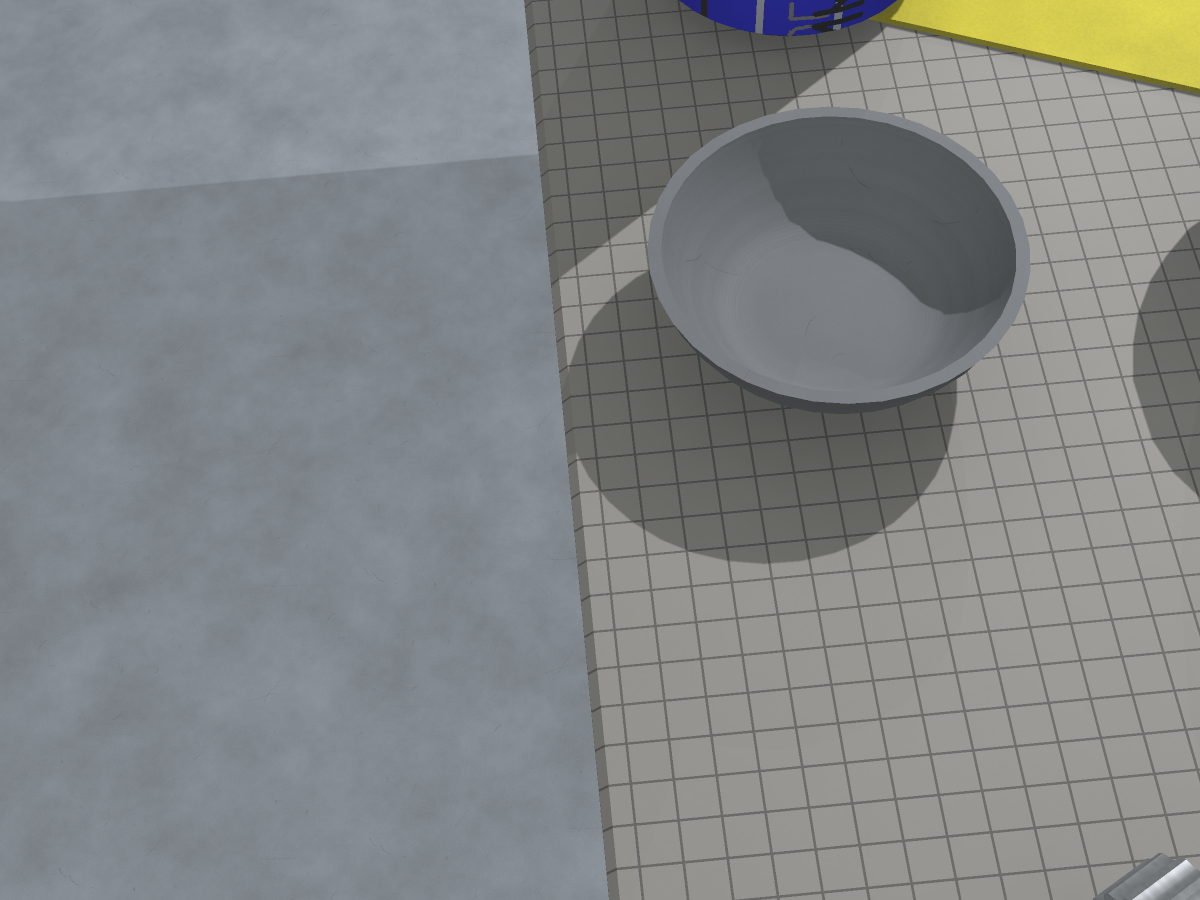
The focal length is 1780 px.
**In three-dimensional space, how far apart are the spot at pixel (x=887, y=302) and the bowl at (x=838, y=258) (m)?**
0.017 meters

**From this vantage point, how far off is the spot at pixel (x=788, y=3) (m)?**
0.440 meters

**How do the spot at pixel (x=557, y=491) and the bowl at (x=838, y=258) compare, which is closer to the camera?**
the bowl at (x=838, y=258)

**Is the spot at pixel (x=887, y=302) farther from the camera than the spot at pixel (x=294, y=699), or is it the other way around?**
the spot at pixel (x=294, y=699)

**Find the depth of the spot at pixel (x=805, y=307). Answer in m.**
0.407 meters

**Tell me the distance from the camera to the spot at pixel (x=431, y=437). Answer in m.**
1.377 meters

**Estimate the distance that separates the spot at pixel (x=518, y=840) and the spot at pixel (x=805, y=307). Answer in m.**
0.850 meters

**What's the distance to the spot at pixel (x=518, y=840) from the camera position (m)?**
1.198 meters

